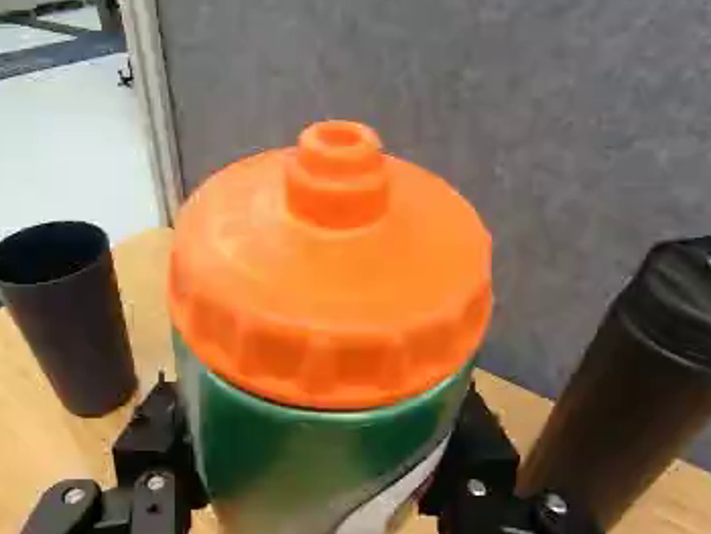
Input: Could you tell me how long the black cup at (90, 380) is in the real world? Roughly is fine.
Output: 18 centimetres
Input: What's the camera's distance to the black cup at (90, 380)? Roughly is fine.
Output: 43 centimetres
